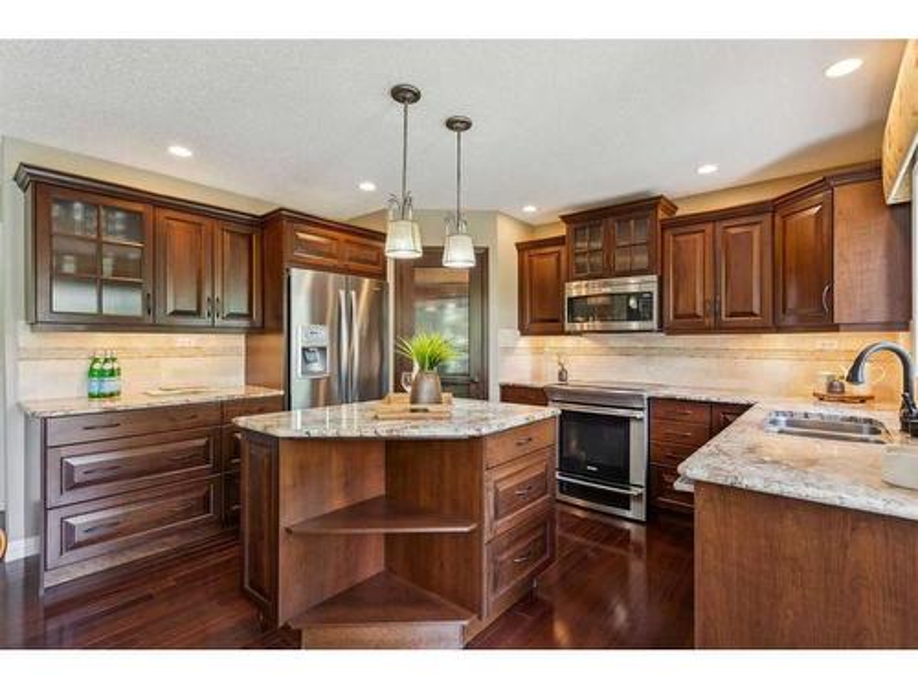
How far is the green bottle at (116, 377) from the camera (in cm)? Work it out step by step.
Edges: (116, 353), (116, 396)
Physical size ≈ 28.6 cm
Size in pixels = 396 - 353 = 43 px
Focal length ≈ 440 px
Depth = focal length × physical size / size in pixels = 440 × 28.6 / 43 = 292.7 cm
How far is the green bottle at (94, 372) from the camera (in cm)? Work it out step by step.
Edges: (95, 352), (94, 399)
Physical size ≈ 30.3 cm
Size in pixels = √((95 - 94)² + (399 - 352)²) = 47 px
Depth = focal length × physical size / size in pixels = 440 × 30.3 / 47 = 283.7 cm
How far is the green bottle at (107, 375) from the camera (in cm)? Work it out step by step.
Edges: (107, 351), (109, 397)
Physical size ≈ 30.1 cm
Size in pixels = √((109 - 107)² + (397 - 351)²) = 46 px
Depth = focal length × physical size / size in pixels = 440 × 30.1 / 46 = 287.9 cm
